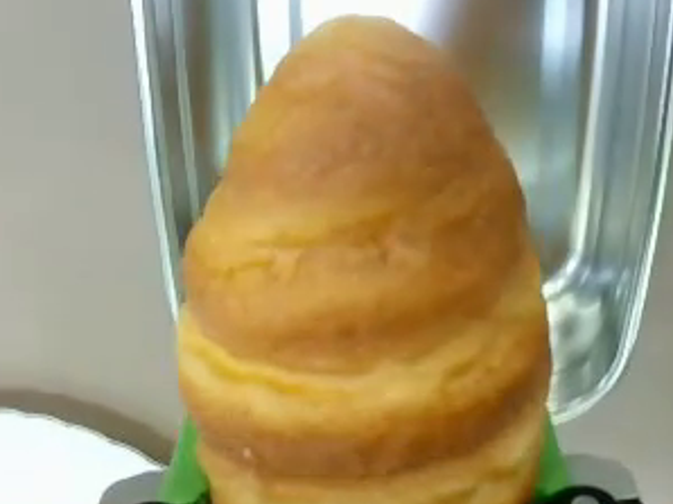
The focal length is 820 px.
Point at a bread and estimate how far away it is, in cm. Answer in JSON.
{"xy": [364, 324], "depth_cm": 9.2}
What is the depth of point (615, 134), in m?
0.22
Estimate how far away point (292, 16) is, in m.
0.24
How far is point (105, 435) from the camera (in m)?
0.33
